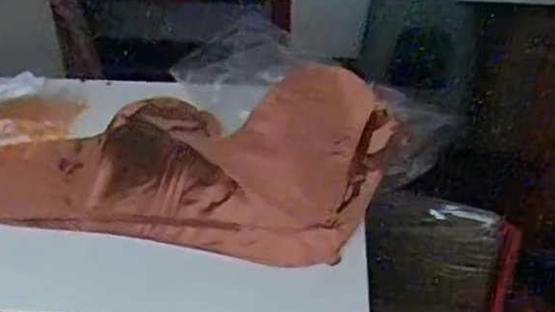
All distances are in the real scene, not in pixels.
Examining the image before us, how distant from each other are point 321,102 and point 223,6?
0.140 metres

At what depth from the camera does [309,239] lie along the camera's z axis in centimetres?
53.0

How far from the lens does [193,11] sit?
25.52 inches

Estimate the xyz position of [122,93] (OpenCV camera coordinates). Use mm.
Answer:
(-174, -71, 696)

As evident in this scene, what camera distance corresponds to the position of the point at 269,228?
0.536m

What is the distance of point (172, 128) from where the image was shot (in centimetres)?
65.5

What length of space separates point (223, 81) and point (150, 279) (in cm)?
27.1

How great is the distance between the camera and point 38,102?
0.647 m

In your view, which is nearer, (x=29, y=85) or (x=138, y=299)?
(x=138, y=299)

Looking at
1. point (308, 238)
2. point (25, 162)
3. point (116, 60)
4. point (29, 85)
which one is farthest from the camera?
point (116, 60)

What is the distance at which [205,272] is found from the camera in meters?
0.538

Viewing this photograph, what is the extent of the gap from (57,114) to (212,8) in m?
0.193

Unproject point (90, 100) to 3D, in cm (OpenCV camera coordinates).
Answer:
(-20.1, -5.9, 66.5)

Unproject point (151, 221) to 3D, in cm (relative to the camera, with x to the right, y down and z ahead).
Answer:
(-10.8, 5.7, 53.5)

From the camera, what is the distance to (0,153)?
61.1cm

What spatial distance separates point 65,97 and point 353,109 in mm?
309

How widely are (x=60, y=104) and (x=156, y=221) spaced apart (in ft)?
0.656

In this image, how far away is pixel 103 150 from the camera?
2.078 ft

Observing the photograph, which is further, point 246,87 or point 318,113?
point 246,87

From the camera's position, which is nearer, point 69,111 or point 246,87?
point 69,111

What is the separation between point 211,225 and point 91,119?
198 millimetres

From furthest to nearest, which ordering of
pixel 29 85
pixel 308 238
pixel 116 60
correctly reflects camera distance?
1. pixel 116 60
2. pixel 29 85
3. pixel 308 238

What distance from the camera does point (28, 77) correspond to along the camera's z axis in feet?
2.293
